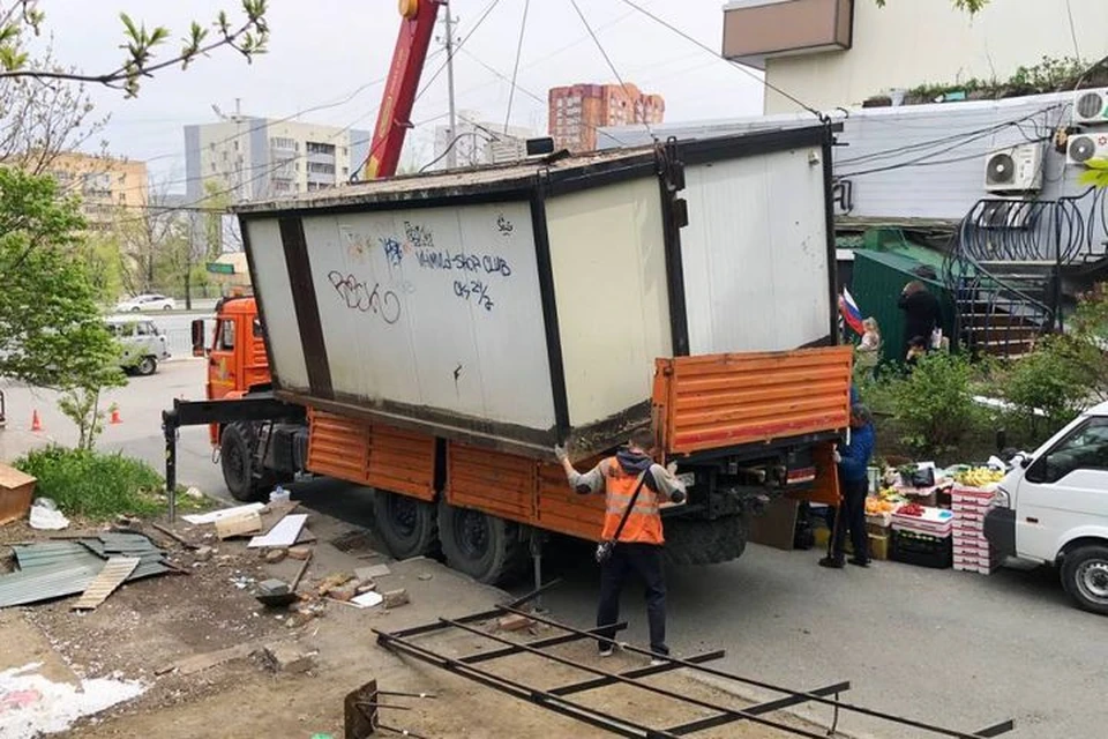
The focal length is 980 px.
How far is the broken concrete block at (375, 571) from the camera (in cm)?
802.3
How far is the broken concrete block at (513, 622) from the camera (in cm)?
682.4
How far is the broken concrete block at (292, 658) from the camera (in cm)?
608.6
